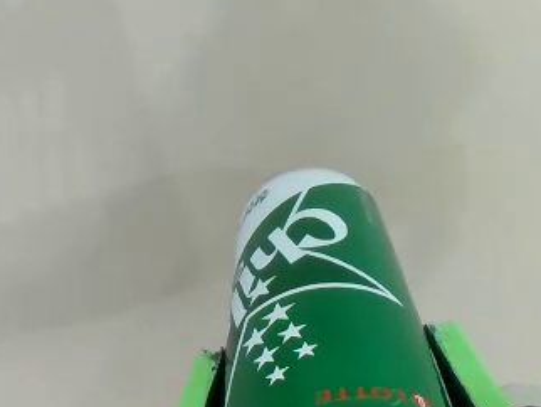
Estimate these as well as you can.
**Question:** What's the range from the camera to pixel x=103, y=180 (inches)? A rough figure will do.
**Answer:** about 10in

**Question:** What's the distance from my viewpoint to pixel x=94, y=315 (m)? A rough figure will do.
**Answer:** about 0.27m

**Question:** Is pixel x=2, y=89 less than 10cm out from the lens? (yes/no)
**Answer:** no

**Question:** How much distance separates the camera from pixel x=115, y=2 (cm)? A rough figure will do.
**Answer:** about 21cm

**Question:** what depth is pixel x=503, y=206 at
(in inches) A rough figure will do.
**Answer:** about 10in

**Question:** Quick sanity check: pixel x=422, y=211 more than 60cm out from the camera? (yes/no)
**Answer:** no

